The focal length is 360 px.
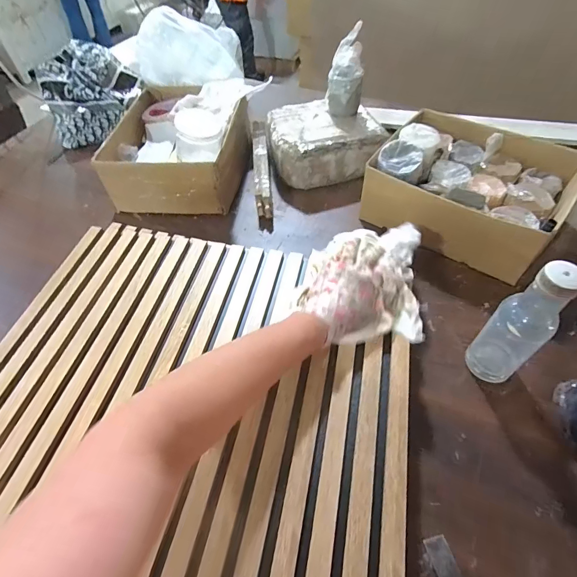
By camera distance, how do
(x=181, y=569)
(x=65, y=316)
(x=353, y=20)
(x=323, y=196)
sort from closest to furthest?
1. (x=181, y=569)
2. (x=65, y=316)
3. (x=323, y=196)
4. (x=353, y=20)

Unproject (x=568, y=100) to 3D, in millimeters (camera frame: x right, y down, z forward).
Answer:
(922, -618, 1178)

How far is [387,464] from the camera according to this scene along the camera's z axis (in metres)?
0.366

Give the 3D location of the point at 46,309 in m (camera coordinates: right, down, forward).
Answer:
(-0.336, 0.030, 0.497)

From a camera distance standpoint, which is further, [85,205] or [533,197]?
[85,205]

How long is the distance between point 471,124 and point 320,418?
64.3 centimetres

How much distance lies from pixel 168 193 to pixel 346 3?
1254 mm

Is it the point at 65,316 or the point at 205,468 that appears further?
the point at 65,316

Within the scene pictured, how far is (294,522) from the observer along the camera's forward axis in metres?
0.339

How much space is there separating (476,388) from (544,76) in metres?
1.222

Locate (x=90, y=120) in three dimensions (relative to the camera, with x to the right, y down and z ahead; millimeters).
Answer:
(-485, -412, 878)

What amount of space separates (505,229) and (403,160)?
0.200 m

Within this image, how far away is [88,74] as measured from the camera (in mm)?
865

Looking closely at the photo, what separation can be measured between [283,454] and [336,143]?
588 mm

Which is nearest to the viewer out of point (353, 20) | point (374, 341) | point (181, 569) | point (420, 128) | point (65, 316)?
point (181, 569)

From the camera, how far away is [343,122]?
0.766 meters

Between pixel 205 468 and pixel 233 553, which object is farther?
pixel 205 468

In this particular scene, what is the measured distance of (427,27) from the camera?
4.352 feet

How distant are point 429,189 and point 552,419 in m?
0.390

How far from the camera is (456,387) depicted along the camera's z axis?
1.691 feet

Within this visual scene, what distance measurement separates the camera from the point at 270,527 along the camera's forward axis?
33.7 centimetres

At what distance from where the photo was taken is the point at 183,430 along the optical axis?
0.890 ft

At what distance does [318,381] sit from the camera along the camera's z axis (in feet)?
1.381
